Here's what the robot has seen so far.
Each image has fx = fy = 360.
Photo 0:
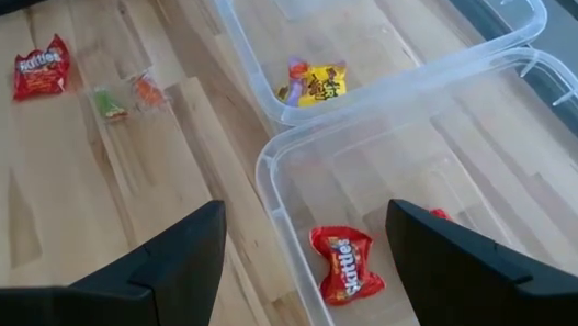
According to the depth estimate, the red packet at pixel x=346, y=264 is 34.9 centimeters from the camera.
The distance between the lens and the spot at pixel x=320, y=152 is 41.4 centimeters.
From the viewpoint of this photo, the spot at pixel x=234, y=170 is 40.3 centimeters away.
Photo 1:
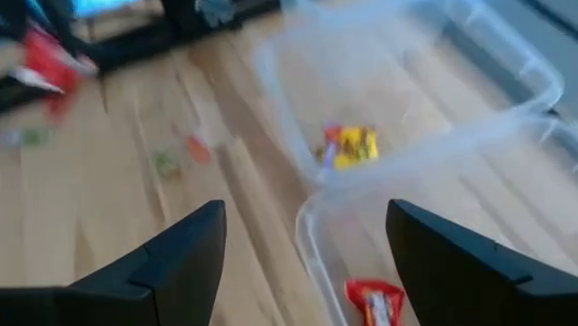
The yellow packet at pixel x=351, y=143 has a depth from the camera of 44.2 centimeters.
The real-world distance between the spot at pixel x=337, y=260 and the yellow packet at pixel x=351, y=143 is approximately 14.1 centimeters.
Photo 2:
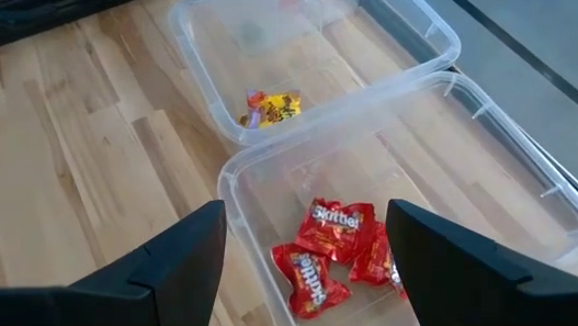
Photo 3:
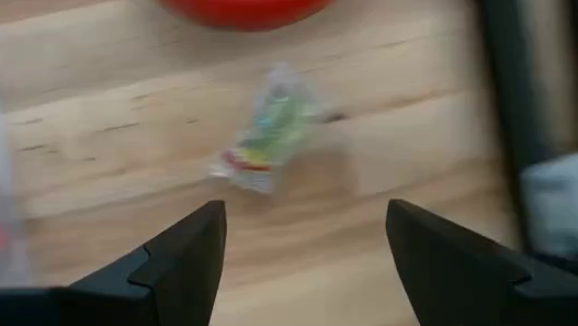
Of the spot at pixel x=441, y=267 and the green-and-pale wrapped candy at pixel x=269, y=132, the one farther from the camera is the green-and-pale wrapped candy at pixel x=269, y=132.
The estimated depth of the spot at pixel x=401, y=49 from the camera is 20.2 centimeters.
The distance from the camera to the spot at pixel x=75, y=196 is 18.6 centimeters.
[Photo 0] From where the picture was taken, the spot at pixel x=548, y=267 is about 6.8 centimeters away.
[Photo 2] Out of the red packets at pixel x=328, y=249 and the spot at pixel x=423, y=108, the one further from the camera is the spot at pixel x=423, y=108.
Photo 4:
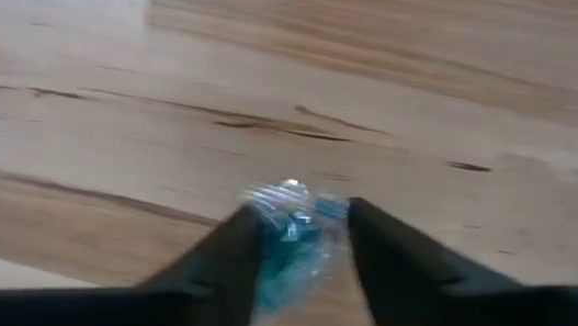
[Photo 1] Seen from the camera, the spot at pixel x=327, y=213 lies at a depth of 44.3 centimeters.
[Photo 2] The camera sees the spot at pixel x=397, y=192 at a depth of 44.3 centimeters.
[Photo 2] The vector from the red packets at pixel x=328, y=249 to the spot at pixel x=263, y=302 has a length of 8.9 centimeters.
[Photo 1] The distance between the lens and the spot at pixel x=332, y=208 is 44.6 centimeters.
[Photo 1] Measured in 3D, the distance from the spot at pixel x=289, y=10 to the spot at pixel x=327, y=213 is 39.5 centimeters.
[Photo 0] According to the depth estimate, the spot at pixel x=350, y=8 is 49.5 centimeters from the camera.
